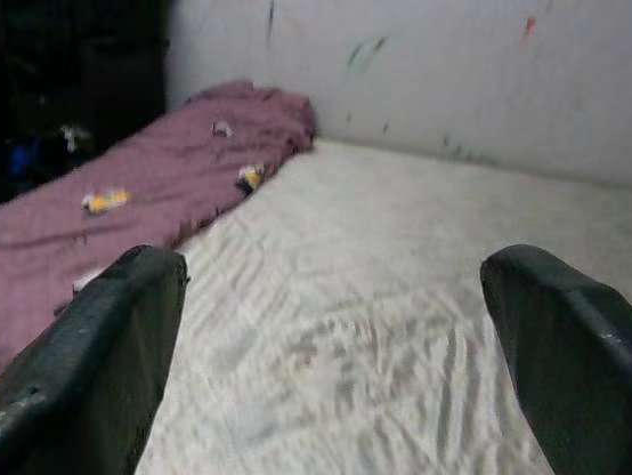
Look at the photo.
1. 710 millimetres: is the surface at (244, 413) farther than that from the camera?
No
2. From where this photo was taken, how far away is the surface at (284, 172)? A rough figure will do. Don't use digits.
One thousand one hundred sixty-nine millimetres
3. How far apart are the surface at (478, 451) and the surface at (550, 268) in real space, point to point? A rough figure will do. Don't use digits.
Four hundred ninety-seven millimetres
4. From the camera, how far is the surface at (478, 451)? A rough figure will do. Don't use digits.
Five hundred ten millimetres
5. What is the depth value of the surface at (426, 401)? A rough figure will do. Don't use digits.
Five hundred sixty-five millimetres
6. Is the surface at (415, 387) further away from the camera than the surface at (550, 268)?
Yes
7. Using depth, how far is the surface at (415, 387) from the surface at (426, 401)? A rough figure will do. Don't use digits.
Twenty-three millimetres
